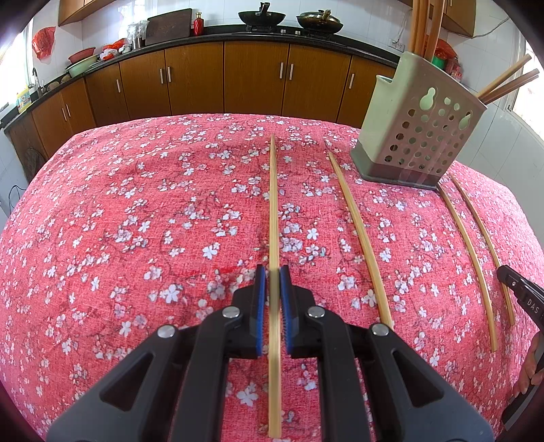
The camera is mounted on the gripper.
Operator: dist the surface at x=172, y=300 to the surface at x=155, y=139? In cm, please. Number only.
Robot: 20.2
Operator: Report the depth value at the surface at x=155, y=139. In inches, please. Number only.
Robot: 8.5
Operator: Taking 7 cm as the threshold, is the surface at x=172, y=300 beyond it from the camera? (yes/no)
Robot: yes
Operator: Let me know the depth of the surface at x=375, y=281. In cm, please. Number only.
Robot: 12.5
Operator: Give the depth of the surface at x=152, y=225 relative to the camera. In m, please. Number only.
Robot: 0.140
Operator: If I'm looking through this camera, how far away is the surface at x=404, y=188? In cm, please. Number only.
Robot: 20.5
